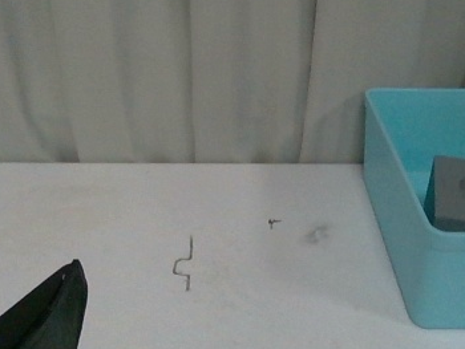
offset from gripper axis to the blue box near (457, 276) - right: 14.4 cm; down: 19.1 cm
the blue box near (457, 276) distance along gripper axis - 20.5 cm
